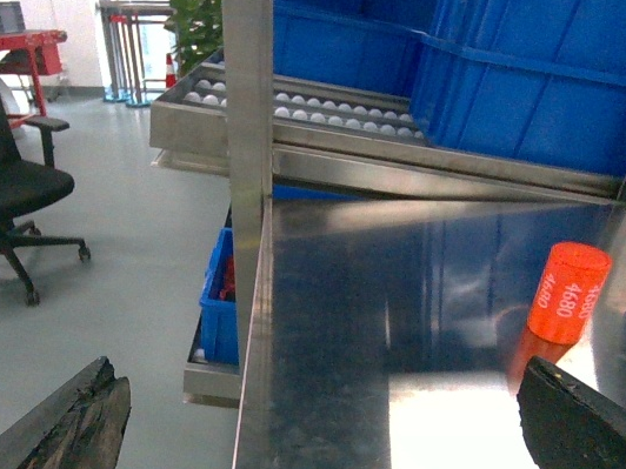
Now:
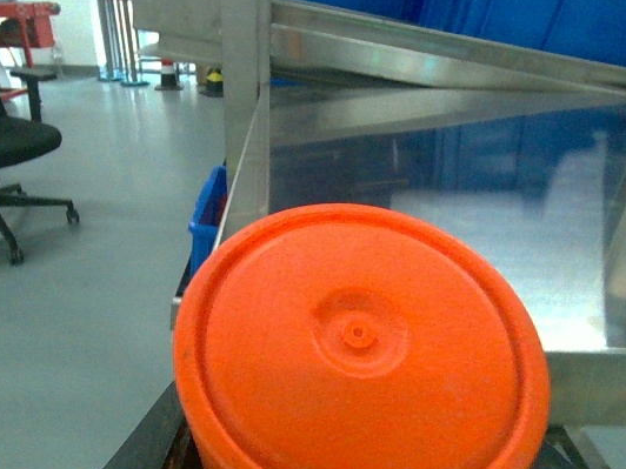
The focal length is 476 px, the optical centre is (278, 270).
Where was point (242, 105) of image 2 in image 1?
[248, 214]
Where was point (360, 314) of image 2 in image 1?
out of view
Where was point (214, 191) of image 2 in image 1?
[222, 255]
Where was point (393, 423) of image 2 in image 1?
out of view
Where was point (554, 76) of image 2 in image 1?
[526, 184]
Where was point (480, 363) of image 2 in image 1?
out of view
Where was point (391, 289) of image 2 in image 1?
out of view
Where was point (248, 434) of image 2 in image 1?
out of view
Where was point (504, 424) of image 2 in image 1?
out of view
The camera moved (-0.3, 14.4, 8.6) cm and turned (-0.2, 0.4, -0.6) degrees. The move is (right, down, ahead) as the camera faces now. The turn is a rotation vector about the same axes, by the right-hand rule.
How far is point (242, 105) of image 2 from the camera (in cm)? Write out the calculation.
Match in image 1: (248, 214)
Lens distortion: small
Without the rotation = (248, 214) rotated by (0.2, -0.4, 0.6) degrees = (245, 212)
Disparity in y = 212 − 105 = 107 px
Pixels from centre = 212 − 270 = -58 px
Depth = (focal length × move down − pixels from centre × move ahead) / disparity = (476 × 14.4 − (-58) × 8.6) / 107 = (6854.4 − (-498.8)) / 107 = 7353.2 / 107 = 68.7 cm
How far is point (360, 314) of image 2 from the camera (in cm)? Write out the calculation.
Match in image 1: out of view, so can't triangulate
Estimated depth ≈ 6.5 cm
